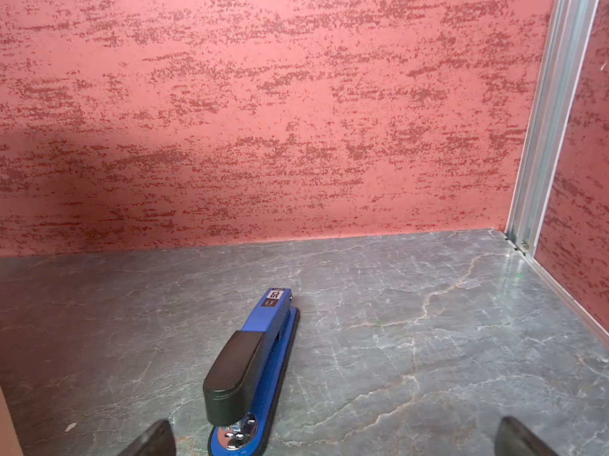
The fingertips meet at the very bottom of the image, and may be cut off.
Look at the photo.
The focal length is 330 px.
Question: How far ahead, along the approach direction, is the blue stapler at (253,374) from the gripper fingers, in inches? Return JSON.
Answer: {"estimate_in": 4.1}

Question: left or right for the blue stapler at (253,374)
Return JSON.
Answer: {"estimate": "left"}

